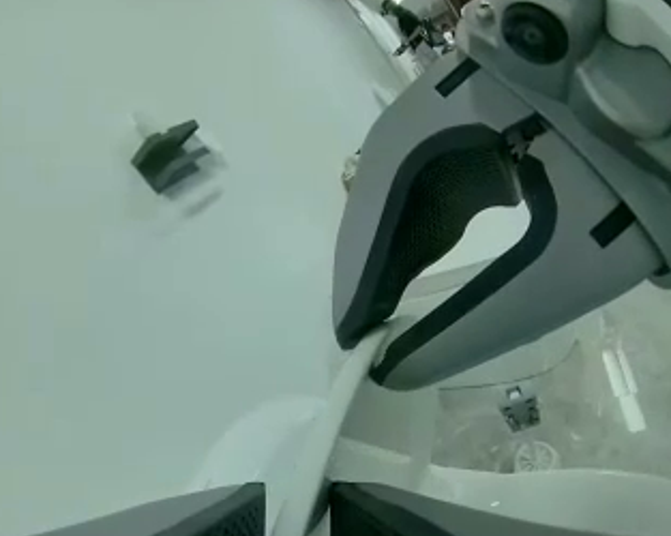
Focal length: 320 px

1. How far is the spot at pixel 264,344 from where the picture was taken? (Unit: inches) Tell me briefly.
It's roughly 30.4 in from the lens.
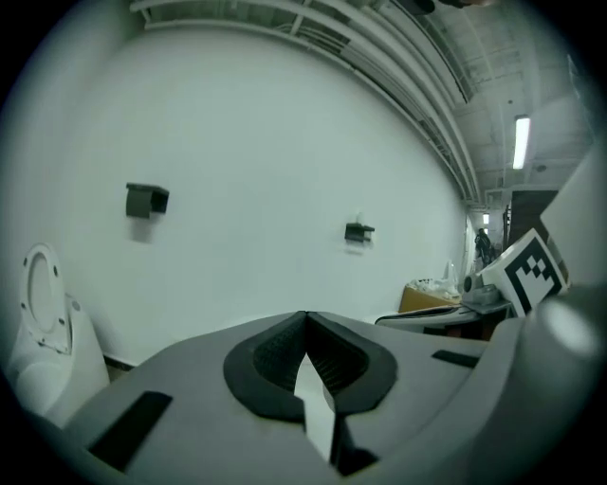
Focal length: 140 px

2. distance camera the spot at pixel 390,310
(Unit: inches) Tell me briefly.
Its depth is about 44.4 in.
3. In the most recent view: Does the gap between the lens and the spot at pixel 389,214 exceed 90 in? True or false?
false
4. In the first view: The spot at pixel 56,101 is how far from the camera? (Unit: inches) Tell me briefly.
About 20.4 in from the camera.
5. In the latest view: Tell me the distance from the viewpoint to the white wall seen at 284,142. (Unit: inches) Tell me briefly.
Estimated at 25.9 in.
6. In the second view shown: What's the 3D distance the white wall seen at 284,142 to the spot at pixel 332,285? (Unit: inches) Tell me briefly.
I'd say 33.6 in.
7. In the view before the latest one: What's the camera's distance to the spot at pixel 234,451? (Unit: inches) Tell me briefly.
The spot at pixel 234,451 sits about 14.7 in away.
